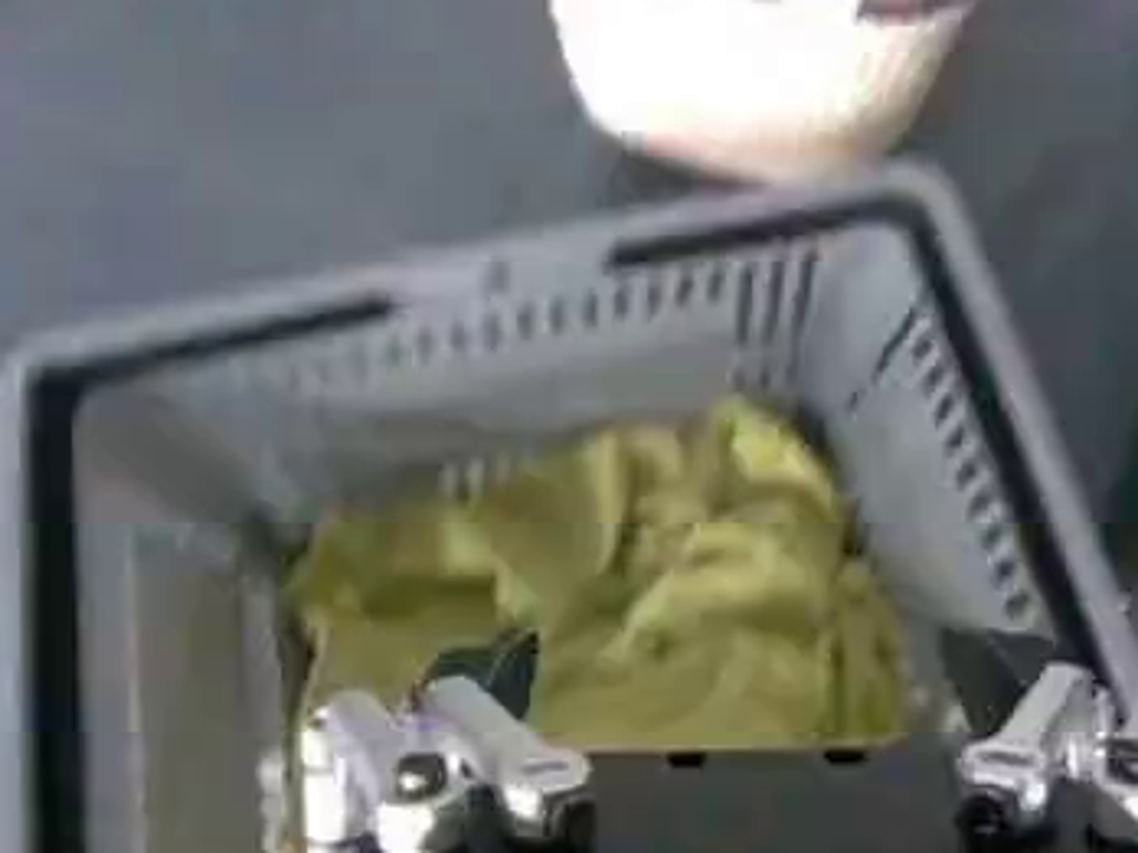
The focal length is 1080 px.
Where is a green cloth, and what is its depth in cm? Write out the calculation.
Position in the image: (652, 553)
Endpoints: (292, 584), (867, 571)
Size in the image = √((867 - 292)² + (584 - 571)²) = 575 px
Physical size ≈ 30.7 cm
Distance = focal length × physical size / size in the image = 1080 × 30.7 / 575 = 57.7 cm
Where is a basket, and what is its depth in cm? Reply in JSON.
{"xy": [753, 73], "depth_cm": 59.4}
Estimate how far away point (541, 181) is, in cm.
71.4
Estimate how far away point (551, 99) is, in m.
0.73
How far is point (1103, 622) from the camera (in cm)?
40.5
